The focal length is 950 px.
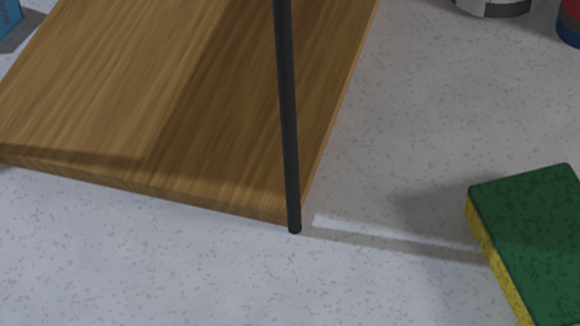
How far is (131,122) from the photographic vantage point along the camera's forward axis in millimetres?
678

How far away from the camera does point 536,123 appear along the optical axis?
0.680m

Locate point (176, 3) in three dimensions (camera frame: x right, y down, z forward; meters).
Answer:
(-0.090, -0.127, 0.761)

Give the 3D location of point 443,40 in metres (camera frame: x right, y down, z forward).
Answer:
(0.120, -0.096, 0.741)

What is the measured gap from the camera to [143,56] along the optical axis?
0.722 metres

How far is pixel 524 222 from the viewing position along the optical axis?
588mm

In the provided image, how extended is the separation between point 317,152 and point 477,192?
0.115 m

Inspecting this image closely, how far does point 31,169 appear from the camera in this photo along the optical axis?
669 mm

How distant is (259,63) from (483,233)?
8.68 inches

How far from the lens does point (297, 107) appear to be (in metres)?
0.682

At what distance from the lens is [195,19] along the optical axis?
0.748 meters

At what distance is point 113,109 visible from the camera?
68.7 centimetres

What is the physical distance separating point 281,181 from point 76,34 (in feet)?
0.718
